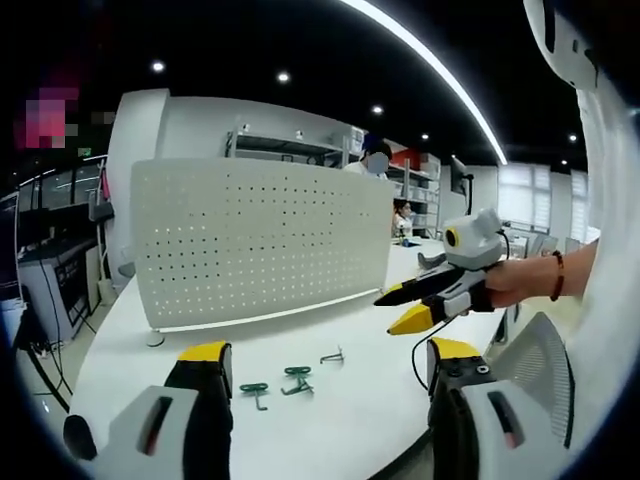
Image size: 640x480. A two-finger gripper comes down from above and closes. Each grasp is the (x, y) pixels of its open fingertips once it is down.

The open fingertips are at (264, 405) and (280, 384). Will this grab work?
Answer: No

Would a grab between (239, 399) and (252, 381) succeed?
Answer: Yes

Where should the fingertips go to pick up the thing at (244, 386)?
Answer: [[234, 392], [275, 387]]

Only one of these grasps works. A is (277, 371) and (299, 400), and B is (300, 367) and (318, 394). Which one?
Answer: B

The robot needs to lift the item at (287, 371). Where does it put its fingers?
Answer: [[290, 383], [316, 372]]

